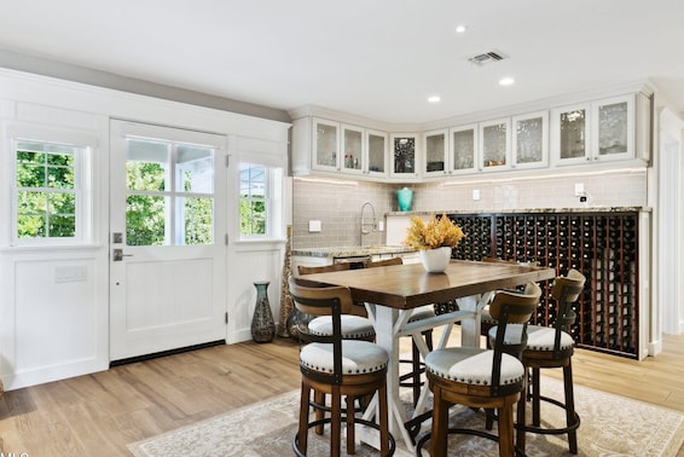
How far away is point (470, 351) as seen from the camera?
7.38ft

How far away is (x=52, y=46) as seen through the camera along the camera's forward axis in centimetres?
324

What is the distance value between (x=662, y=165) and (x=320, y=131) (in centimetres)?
388

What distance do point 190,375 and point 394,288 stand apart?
2.33 m

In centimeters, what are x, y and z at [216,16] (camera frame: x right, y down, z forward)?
(-79, -134, 280)

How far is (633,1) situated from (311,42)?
6.60ft

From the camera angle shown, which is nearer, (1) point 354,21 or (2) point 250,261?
(1) point 354,21

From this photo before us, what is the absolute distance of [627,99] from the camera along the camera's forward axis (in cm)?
421

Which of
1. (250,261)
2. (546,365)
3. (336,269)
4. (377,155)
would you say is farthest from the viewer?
(377,155)

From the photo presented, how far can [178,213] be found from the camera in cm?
429

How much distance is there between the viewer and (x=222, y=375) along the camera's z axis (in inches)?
144

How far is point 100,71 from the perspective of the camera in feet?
12.4

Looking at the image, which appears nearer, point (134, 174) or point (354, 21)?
point (354, 21)

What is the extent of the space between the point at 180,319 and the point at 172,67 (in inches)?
91.2

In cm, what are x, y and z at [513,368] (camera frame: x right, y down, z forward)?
(76, 62, 203)

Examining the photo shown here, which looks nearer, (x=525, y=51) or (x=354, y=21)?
(x=354, y=21)

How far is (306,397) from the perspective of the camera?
2140 mm

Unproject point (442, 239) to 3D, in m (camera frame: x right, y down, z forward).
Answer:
(0.63, 0.07, 2.83)

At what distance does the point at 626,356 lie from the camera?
4294 millimetres

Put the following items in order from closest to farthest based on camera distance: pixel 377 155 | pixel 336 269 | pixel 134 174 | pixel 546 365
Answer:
pixel 546 365 < pixel 336 269 < pixel 134 174 < pixel 377 155

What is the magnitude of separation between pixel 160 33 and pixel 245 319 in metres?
2.91

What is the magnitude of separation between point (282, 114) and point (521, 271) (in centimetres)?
332

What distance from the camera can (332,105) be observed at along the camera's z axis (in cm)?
497
